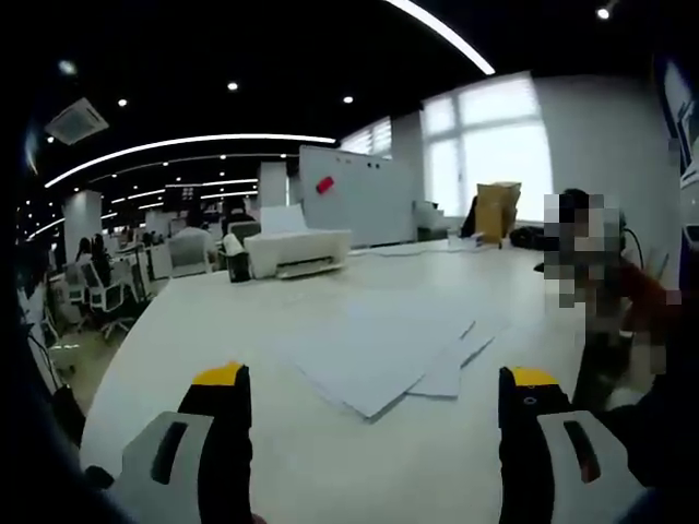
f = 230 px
The distance from the camera to pixel (x=484, y=403) is 20 cm.
Of pixel (x=522, y=171) and pixel (x=461, y=158), the camera is closer to pixel (x=522, y=171).
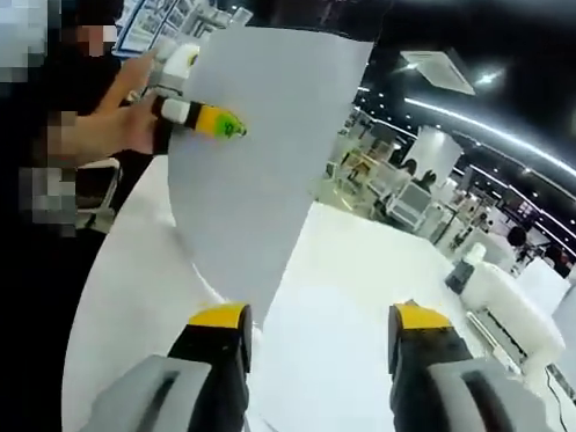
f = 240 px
The distance from the camera to pixel (x=114, y=228) is 28 cm.
Of pixel (x=351, y=178) and pixel (x=300, y=342), the camera is closer to pixel (x=300, y=342).
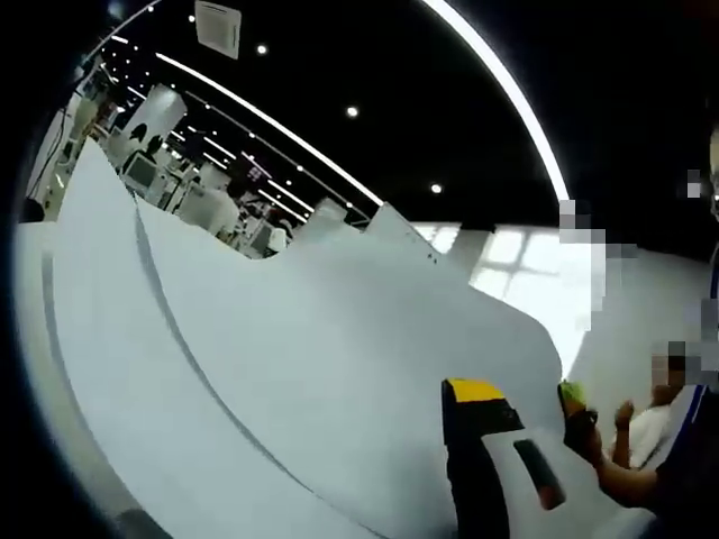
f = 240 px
The distance from the camera to pixel (x=547, y=162) is 155 cm.
Of pixel (x=511, y=221) and pixel (x=531, y=162), the camera is closer to pixel (x=531, y=162).
